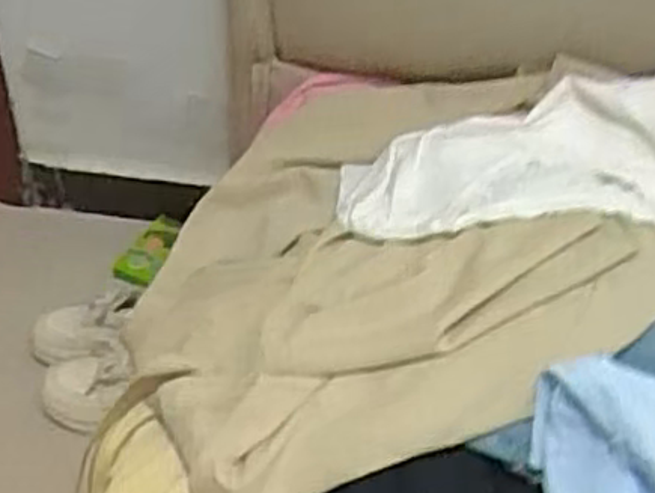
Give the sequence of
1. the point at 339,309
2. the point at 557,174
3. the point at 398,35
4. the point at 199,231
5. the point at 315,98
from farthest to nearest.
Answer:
1. the point at 398,35
2. the point at 315,98
3. the point at 199,231
4. the point at 557,174
5. the point at 339,309

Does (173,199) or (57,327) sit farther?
(173,199)

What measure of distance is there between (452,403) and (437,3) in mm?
914

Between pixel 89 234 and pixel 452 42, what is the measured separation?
663mm

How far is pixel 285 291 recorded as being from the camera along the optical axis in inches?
34.45

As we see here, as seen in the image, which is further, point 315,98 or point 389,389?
point 315,98

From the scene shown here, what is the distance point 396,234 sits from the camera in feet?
2.938

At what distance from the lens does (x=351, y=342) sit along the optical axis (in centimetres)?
79.4

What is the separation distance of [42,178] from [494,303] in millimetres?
1030

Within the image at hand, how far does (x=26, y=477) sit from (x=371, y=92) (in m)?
1.191

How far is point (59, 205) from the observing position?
164.4cm

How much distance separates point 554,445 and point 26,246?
1.199 m

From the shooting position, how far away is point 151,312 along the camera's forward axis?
0.966 m

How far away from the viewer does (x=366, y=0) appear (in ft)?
5.082

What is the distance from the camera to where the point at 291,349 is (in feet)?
2.622

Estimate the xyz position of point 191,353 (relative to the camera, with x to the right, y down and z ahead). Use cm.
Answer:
(-11.4, 9.0, 86.2)

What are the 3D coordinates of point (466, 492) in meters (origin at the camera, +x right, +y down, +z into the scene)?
(0.104, 0.184, 0.757)

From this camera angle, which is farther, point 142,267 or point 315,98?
point 142,267

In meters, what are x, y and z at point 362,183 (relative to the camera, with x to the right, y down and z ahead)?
(0.034, -0.063, 0.996)

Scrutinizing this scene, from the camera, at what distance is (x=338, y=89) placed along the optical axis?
1.150 m

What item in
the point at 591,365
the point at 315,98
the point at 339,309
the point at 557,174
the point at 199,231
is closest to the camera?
the point at 591,365

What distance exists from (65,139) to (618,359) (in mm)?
1037

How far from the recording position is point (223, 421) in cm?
76.8
